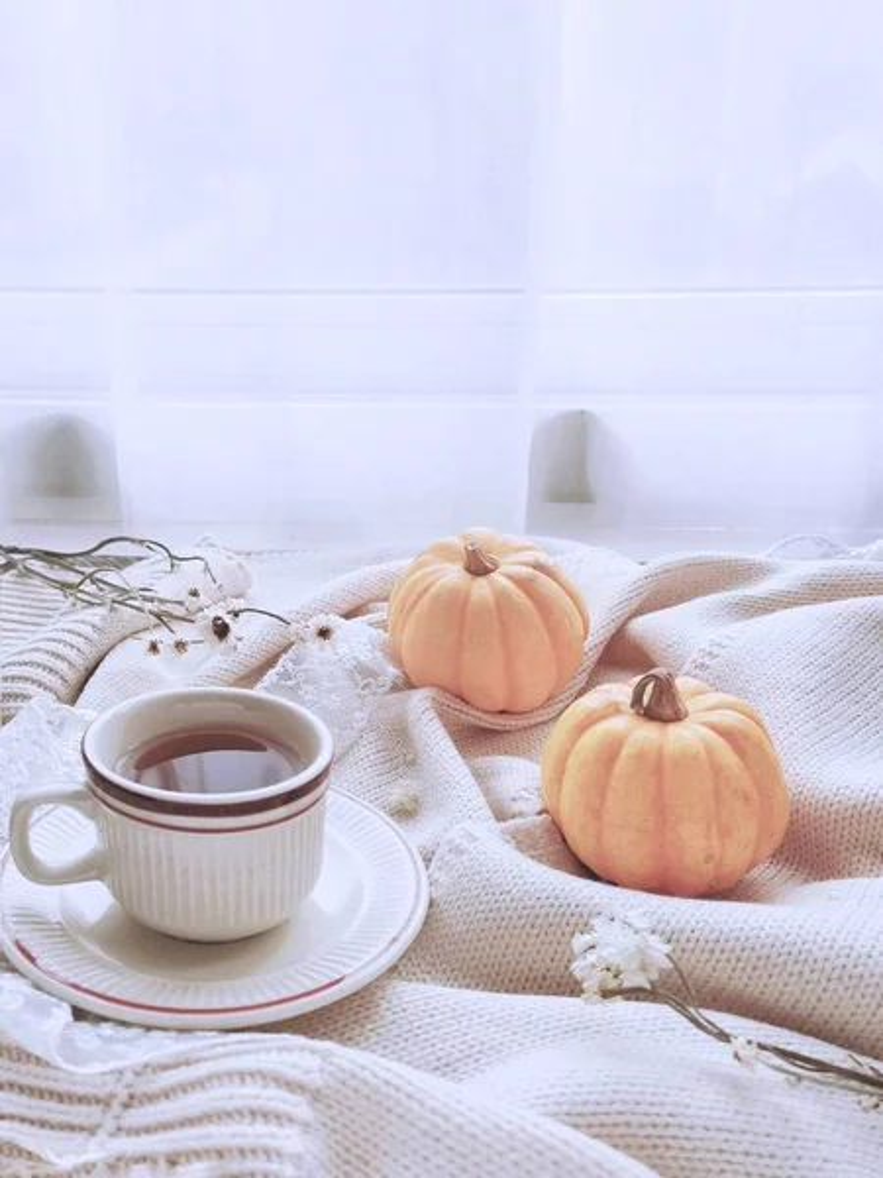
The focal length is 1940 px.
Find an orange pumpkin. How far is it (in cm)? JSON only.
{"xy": [666, 786], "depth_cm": 73.7}
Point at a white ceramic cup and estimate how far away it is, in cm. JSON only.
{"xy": [191, 829], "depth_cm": 62.1}
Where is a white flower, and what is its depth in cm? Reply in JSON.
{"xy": [617, 957], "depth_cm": 61.8}
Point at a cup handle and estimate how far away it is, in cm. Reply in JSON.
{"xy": [24, 837], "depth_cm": 64.3}
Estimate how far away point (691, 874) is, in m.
0.731
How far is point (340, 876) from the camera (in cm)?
69.7
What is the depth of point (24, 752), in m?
0.782
